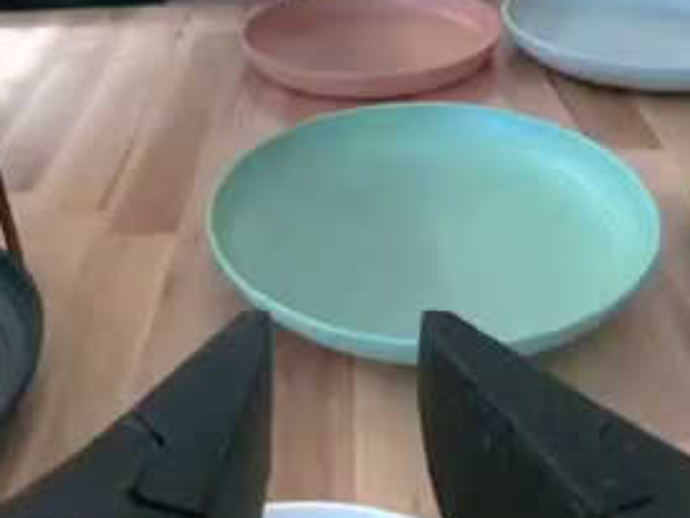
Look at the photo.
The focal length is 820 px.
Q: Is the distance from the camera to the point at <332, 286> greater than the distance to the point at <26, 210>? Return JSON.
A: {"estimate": false}
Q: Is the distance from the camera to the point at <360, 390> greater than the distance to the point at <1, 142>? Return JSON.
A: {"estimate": false}
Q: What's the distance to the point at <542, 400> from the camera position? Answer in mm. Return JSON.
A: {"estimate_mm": 81}
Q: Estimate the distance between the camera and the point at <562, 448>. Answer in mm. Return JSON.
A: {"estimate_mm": 72}
